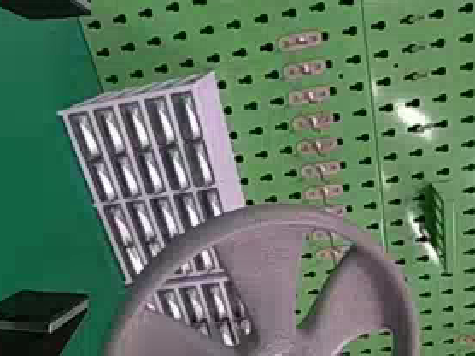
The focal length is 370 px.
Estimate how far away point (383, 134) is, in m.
0.726
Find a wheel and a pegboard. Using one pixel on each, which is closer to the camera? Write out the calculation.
Wheel: pixel (257, 235), depth ≈ 30.9 cm
Pegboard: pixel (472, 48), depth ≈ 64.2 cm
Depths: 30.9 < 64.2
Closer to the camera: wheel
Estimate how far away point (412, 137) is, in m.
0.702
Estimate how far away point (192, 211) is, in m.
0.601
